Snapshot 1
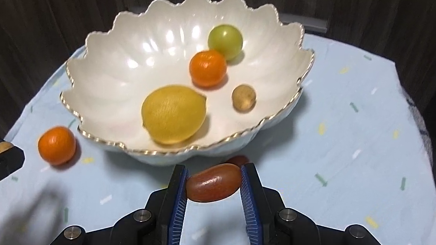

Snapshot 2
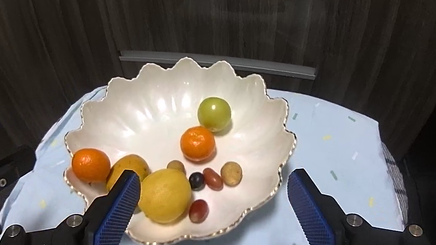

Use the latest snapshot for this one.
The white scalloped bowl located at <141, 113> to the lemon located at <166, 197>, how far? 17.9 centimetres.
